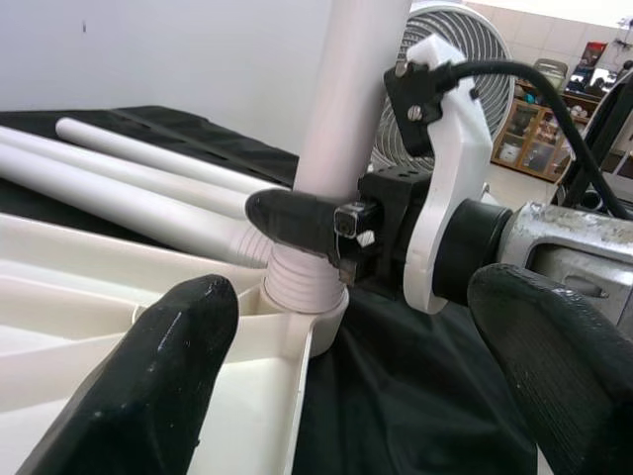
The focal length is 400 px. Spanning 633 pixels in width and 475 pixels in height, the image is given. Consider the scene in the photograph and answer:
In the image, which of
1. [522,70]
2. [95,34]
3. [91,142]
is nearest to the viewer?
[522,70]

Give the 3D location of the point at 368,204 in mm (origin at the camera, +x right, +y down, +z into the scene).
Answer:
(21, -15, 178)

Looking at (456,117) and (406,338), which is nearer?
(456,117)

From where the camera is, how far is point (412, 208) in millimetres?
174

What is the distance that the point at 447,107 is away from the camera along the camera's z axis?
161mm

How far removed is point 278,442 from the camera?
185 mm

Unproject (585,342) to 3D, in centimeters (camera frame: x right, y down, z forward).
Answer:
(4.3, 1.7, 6.5)

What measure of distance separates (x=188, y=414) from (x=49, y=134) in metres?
0.542

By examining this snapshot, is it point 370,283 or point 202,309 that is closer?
point 202,309

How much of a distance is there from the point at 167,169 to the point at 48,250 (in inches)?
6.74

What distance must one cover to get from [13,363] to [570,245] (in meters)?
0.231

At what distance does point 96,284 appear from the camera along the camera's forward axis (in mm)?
245

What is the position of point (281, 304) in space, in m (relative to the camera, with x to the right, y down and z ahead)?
(-0.022, 0.039, 0.230)

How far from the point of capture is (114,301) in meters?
0.205

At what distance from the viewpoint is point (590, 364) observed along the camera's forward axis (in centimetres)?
6.3

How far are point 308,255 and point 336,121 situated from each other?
0.233 feet

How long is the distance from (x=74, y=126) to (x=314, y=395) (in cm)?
42.2

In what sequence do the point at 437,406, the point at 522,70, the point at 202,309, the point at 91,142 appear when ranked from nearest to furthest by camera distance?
the point at 202,309, the point at 522,70, the point at 437,406, the point at 91,142

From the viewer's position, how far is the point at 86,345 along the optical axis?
17.5 cm

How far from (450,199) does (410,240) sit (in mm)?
23

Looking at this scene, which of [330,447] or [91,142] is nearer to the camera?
[330,447]

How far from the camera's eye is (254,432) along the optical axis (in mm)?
190

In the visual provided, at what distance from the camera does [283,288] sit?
226 millimetres
